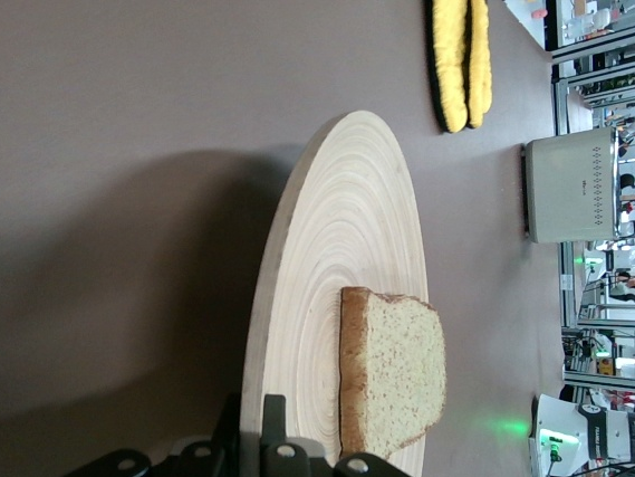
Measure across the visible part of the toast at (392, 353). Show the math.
Real size ≈ 10.3 cm
Opposite edges: (392, 295), (392, 454)
Apparent size = 454 - 295 = 159 px
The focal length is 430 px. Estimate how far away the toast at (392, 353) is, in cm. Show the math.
Distance = focal length · real size / apparent size = 430 · 10.3 / 159 = 27.9 cm
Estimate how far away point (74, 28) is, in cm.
17.8
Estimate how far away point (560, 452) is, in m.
1.041
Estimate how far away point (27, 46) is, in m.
0.164
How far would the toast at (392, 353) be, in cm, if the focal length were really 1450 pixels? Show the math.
Distance = focal length · real size / apparent size = 1450 · 10.3 / 159 = 93.9 cm
